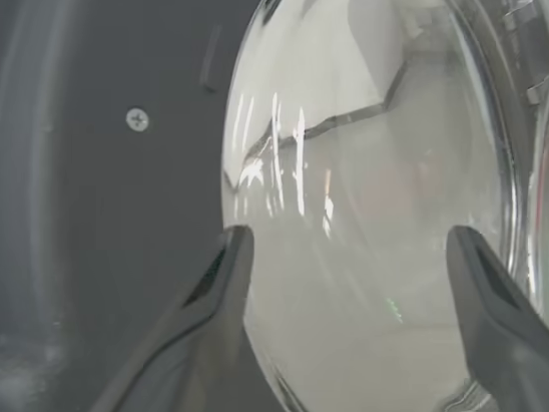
Relative to the camera, the spot at (52, 40) sits at a depth of 0.15 meters.
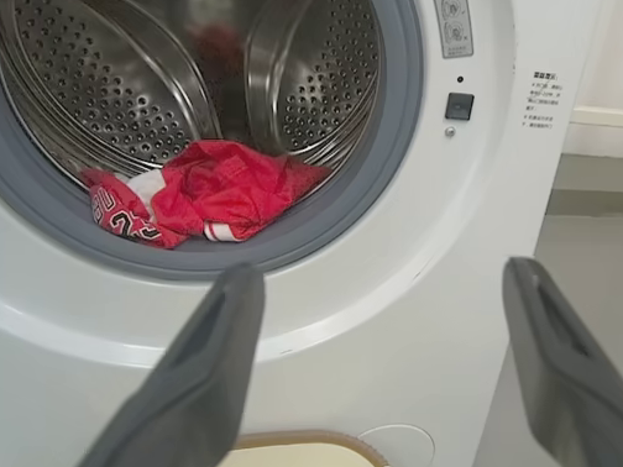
Relative to the camera, the spot at (403, 466) sits at a depth of 0.65 meters.
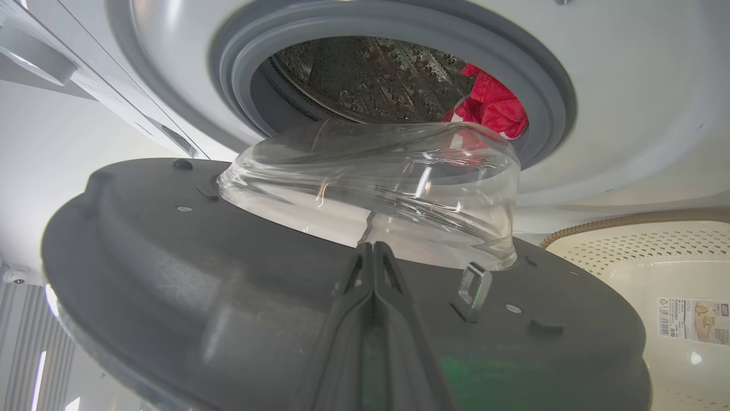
Relative to the camera, the spot at (652, 31) sits at a depth of 0.13 meters.
